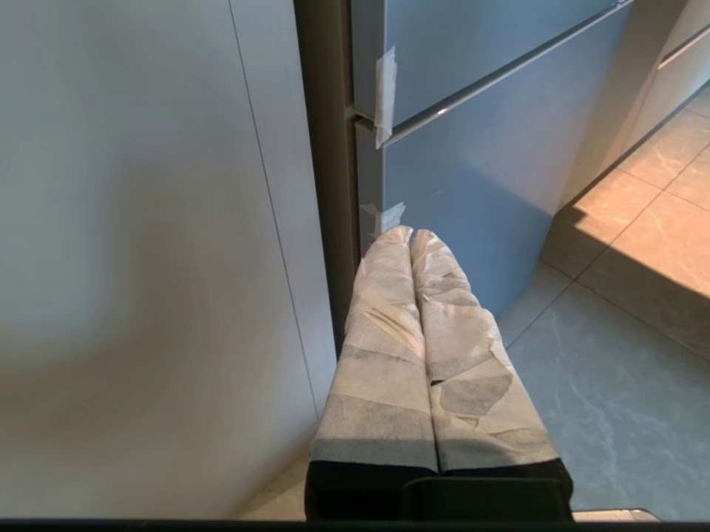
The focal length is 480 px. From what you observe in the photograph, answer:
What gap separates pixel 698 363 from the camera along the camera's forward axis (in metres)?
1.24

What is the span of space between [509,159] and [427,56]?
34.2 cm

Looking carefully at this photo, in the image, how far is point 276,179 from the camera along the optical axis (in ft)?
1.86

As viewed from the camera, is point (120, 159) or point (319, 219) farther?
point (319, 219)

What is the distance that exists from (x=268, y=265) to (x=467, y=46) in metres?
0.36

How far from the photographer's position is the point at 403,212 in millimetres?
642

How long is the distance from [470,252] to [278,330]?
378mm

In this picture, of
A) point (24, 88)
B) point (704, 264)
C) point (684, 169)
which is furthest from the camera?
point (684, 169)

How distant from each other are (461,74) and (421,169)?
0.12 m

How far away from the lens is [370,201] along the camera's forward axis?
615 mm

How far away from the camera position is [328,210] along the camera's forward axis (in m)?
0.69

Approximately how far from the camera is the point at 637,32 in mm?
1100

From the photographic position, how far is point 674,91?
170.1 cm

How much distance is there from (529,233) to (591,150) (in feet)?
1.47

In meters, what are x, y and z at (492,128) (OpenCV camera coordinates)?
(0.193, -0.196, 0.686)

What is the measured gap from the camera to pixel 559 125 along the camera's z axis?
872 millimetres

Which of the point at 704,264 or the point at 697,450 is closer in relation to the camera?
the point at 697,450

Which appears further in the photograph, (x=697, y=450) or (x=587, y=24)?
(x=697, y=450)

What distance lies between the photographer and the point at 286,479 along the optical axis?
1.07 meters

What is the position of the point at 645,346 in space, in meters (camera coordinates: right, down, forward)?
(0.776, 0.216, 1.281)

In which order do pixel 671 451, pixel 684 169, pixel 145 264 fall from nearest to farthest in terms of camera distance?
1. pixel 145 264
2. pixel 671 451
3. pixel 684 169

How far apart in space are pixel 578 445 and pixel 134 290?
3.388 feet

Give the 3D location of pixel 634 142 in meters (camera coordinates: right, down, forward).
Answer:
(0.997, -0.441, 1.715)
